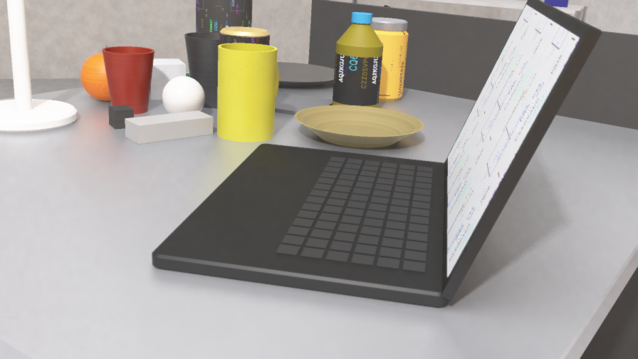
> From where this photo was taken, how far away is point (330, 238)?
~54.9 cm
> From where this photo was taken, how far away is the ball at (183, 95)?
~90.1 cm
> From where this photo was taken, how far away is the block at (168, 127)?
~82.5 cm
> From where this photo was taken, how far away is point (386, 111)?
~95.3 cm
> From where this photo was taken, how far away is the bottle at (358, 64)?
~98.9 cm
